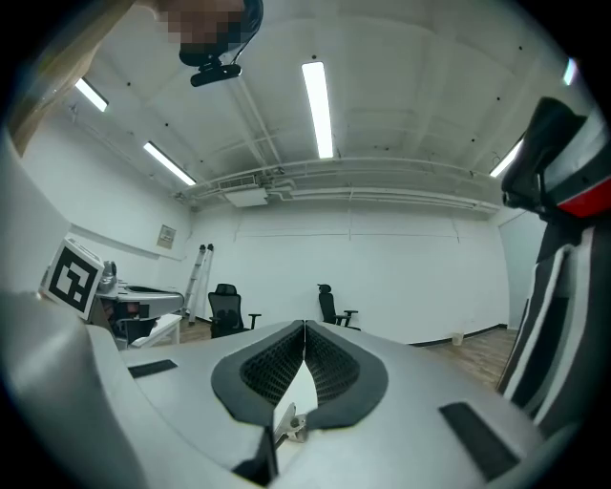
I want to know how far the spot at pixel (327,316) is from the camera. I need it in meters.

2.039 meters

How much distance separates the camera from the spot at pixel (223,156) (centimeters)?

230.5 centimeters

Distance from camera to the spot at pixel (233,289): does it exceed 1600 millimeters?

yes

